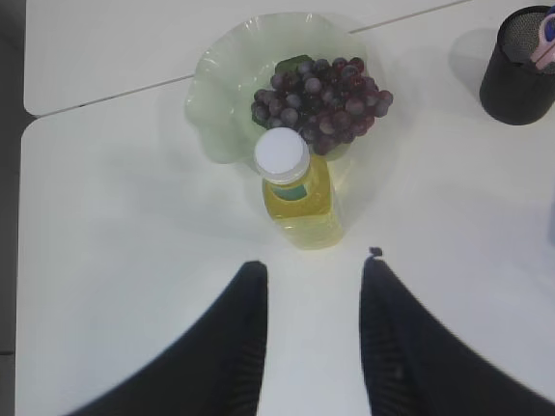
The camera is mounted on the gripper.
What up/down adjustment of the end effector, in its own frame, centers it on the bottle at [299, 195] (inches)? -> Down 3 inches
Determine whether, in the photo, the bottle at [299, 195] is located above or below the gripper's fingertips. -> Above
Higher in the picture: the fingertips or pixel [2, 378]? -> The fingertips
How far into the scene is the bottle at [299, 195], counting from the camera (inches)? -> About 15 inches
